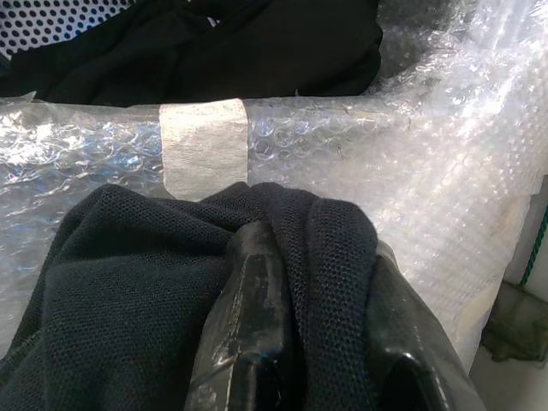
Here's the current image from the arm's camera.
Could you estimate how far point (72, 170) is from the camera?
11.1 cm
Estimate the true distance between point (290, 55) and point (420, 224).
12.2 cm
What's the z-distance of point (242, 15) from the camera?
21.6 cm
How far off is point (20, 68) from whoever took this picture?
24.1 cm
Check if point (211, 169) is closer to camera than point (420, 224). Answer yes or no.
yes
How far is point (20, 68) to point (389, 292)?
28.9 cm
Can you tell how far point (389, 292) is from the camera?
6.1 cm
Estimate depth: point (290, 55).
20.3 cm
